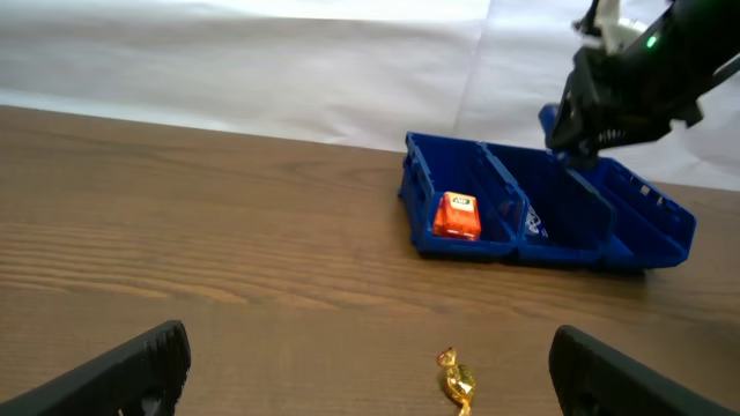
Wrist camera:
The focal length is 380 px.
**How far ahead of the fingertips, in the direction they point, is the orange box located at (456,218)?**
277 mm.

**How far sideways must you move the gripper to be aligned with the orange box located at (456,218)?**
79 mm to the right.

